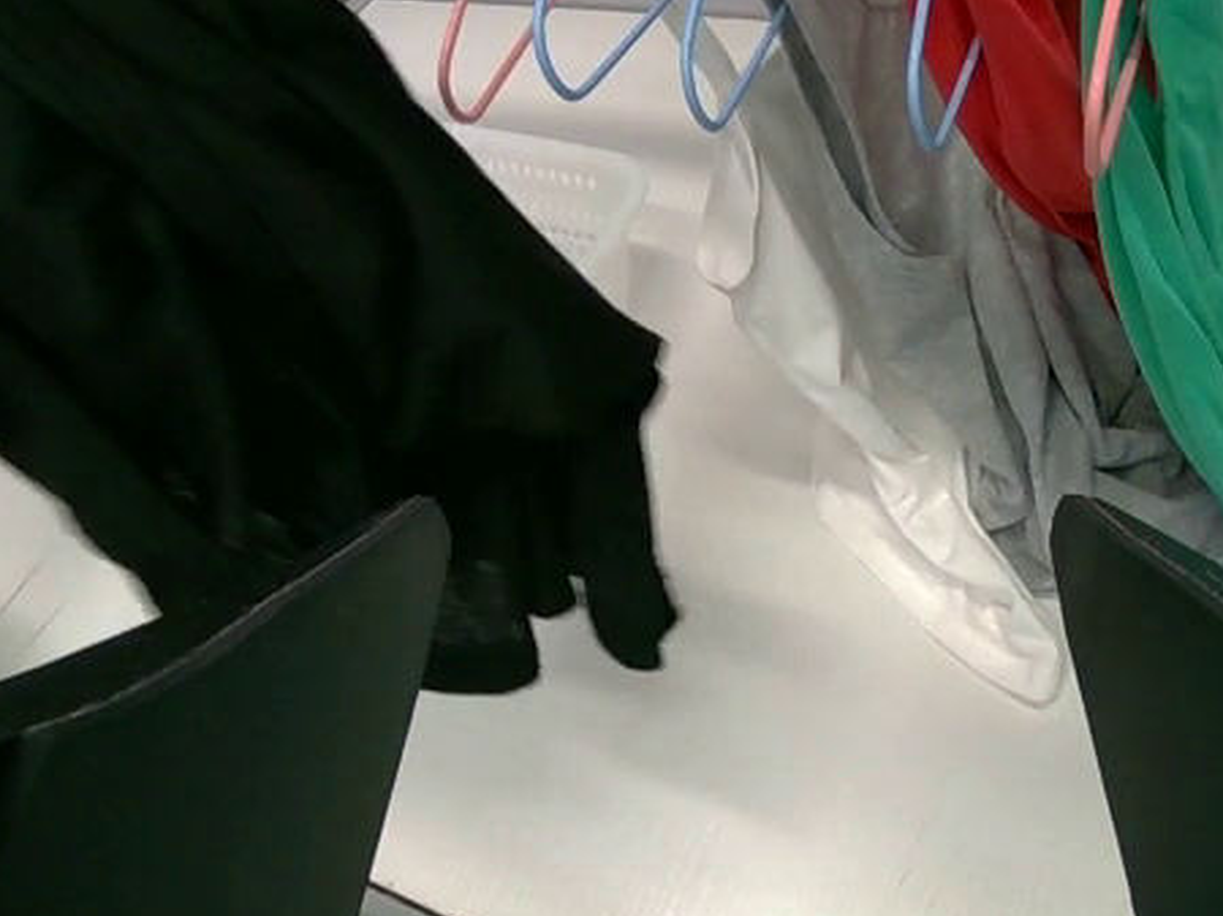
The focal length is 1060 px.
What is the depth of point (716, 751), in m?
0.528
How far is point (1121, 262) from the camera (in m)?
0.369
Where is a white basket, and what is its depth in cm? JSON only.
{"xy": [577, 194], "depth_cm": 68.8}
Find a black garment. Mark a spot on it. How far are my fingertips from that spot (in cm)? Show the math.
Where the fingertips would meet: at (743, 525), depth ≈ 14.9 cm
Black garment: at (210, 278), depth ≈ 31.6 cm
Forward = object depth - fingertip depth = 31.6 - 14.9 = 16.7 cm
Right of the fingertips ≈ -16.1 cm
Down from the fingertips ≈ -5.4 cm
Straight-line distance = √(forward² + right² + down²) = √(16.7² + (-16.1)² + (-5.4)²) = 23.8 cm
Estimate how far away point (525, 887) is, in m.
0.506
